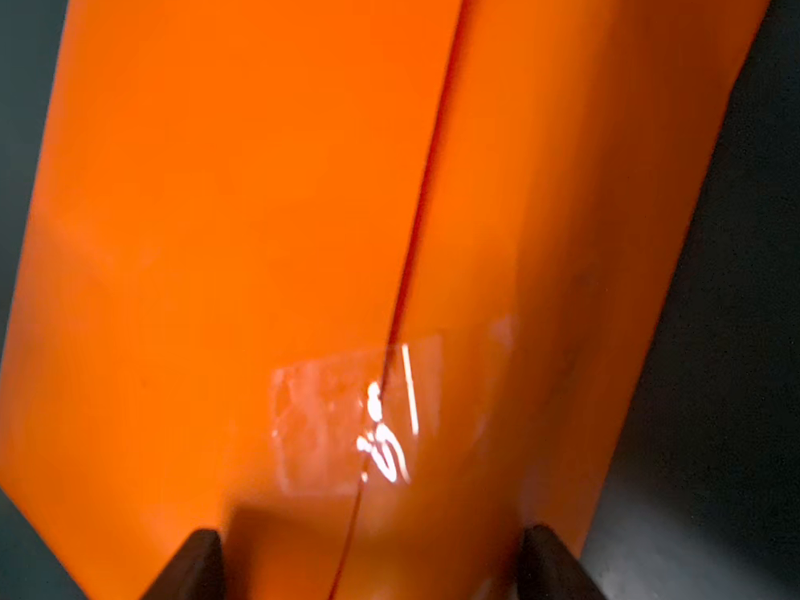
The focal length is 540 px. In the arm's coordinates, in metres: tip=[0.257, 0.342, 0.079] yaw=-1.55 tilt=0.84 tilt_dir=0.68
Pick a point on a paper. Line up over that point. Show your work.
Paper: at (259, 117)
Spot straight below the gripper: (356, 556)
Gap right in the image ≈ -0.007 m
Gap up in the image ≈ 0.071 m
Image right, in the arm's axes = (cos(yaw), sin(yaw)) = (cos(-1.55), sin(-1.55)) = (0.021, -1.000)
Image up, in the arm's axes = (-sin(yaw), cos(yaw)) = (1.000, 0.021)
Move = gap right · image right + gap up · image up = -0.007 · (0.021, -1.000) + 0.071 · (1.000, 0.021) = (0.071, 0.008) m
Goal = tip + move = (0.257, 0.342) + (0.071, 0.008) = (0.328, 0.350) m
Distance to move = √(0.071² + 0.008²) = 0.071 m
Already lined up (within 0.02 m)? 0.071 ≥ 0.02, so no
